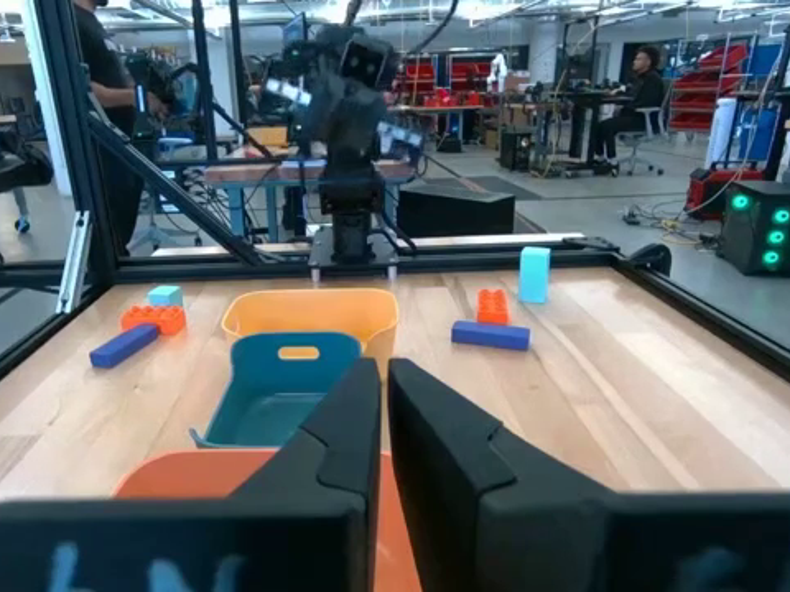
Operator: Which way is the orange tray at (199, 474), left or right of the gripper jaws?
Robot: Left
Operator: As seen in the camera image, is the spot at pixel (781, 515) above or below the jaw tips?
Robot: Below
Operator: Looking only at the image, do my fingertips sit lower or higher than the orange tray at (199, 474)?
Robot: Higher
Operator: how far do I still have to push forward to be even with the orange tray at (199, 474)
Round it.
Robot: 0.14 meters
